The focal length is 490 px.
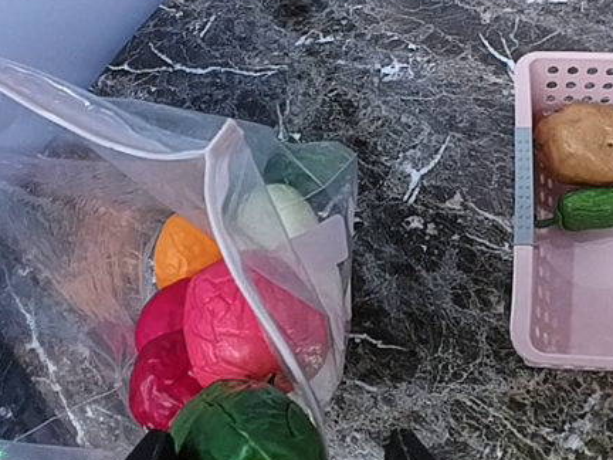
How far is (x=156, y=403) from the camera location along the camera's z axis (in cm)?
23.0

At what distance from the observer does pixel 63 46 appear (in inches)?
22.76

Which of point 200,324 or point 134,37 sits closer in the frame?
point 200,324

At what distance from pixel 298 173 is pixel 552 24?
0.287 m

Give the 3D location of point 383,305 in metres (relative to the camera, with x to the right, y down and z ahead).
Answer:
(0.057, 0.056, 0.354)

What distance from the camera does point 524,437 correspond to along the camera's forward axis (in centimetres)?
28.2

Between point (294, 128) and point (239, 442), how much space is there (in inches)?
15.19

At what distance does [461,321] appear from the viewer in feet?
1.081

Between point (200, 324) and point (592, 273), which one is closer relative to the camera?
point (200, 324)

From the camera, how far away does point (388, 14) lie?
1.545ft

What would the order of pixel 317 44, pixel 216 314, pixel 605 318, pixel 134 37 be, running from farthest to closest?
pixel 134 37 → pixel 317 44 → pixel 605 318 → pixel 216 314

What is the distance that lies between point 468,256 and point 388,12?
28.0cm

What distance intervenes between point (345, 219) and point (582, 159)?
186mm

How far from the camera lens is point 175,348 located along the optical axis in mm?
242

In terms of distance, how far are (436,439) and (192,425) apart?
254 millimetres

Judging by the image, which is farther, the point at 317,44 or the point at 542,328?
the point at 317,44

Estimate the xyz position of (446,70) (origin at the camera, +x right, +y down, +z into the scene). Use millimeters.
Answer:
(130, -145, 419)

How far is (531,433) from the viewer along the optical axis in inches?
11.09

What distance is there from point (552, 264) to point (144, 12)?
25.32 inches

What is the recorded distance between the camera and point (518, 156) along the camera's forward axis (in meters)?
0.275

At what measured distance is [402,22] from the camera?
0.460 metres

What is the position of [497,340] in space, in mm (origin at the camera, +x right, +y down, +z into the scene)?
(133, 77, 316)

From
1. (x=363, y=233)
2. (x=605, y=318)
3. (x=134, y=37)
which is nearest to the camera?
(x=605, y=318)
